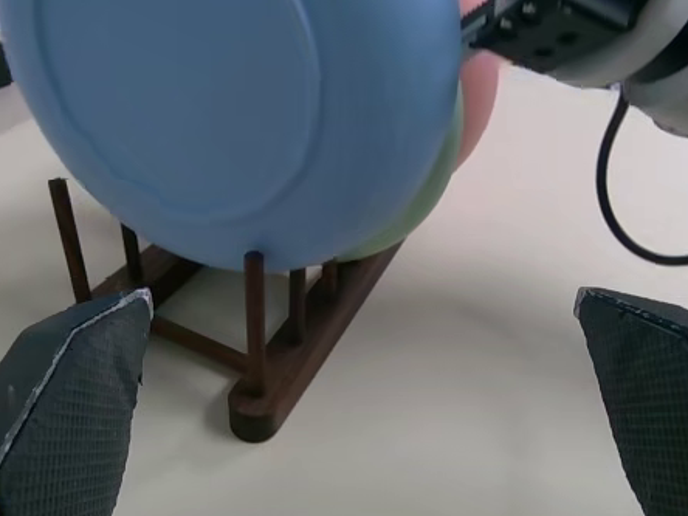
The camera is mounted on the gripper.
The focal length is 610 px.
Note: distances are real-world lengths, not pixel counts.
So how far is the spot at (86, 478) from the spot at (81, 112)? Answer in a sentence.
As the crow flies, the spot at (86, 478) to the spot at (81, 112) is 0.194 m.
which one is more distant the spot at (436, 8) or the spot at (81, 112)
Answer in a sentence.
Of the spot at (436, 8) and the spot at (81, 112), the one farther from the camera is the spot at (81, 112).
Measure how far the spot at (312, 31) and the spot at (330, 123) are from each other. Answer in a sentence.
The distance separating the spot at (312, 31) and the spot at (330, 123) is roughly 0.029 m.
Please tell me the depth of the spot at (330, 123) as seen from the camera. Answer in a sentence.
In camera coordinates, the spot at (330, 123) has a depth of 0.198 m.
